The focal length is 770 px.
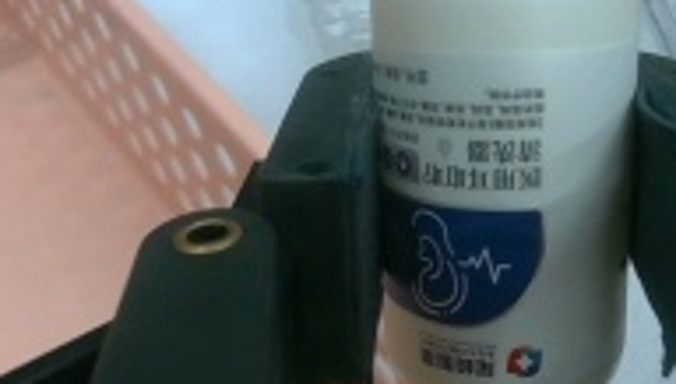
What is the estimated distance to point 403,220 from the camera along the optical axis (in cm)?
9.3

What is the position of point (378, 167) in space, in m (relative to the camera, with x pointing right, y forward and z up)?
(0.005, 0.094, 0.003)

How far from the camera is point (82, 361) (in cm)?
7.5

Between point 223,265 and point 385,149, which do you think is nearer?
point 223,265

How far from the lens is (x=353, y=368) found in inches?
3.25

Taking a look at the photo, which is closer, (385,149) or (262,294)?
(262,294)

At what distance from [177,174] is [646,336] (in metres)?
0.151

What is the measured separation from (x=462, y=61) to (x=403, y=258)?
30mm

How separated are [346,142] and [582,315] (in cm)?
3.7

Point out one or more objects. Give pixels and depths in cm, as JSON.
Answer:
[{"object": "white bottle", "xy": [505, 149], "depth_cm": 7.7}]

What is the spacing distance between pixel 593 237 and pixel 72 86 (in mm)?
235

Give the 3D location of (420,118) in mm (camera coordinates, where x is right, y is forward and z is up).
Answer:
(9, 84, 8)

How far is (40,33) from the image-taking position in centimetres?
28.5

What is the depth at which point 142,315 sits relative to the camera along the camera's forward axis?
66 millimetres

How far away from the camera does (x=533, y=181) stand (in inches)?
3.12

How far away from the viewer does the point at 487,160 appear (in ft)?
0.260

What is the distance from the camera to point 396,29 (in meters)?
0.081
